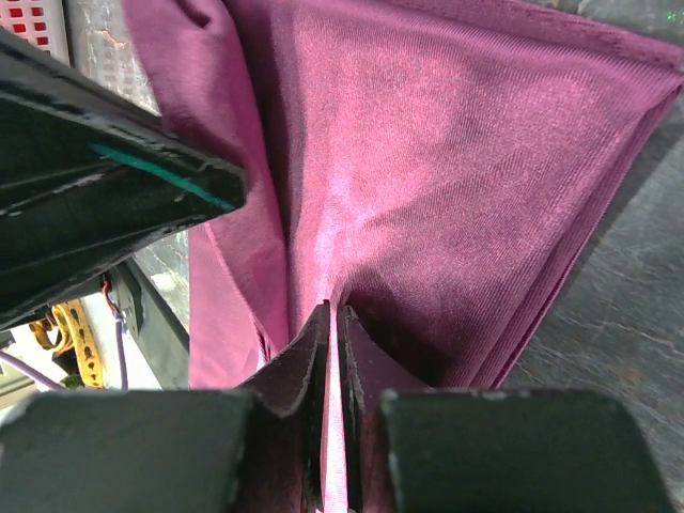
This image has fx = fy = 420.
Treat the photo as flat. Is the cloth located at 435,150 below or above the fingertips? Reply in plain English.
In the photo, the cloth located at 435,150 is above the fingertips.
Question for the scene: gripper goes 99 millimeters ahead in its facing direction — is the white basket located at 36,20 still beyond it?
yes
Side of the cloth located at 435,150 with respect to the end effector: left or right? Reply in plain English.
The side of the gripper that the cloth located at 435,150 is on is the right.
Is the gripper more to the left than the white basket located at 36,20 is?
no
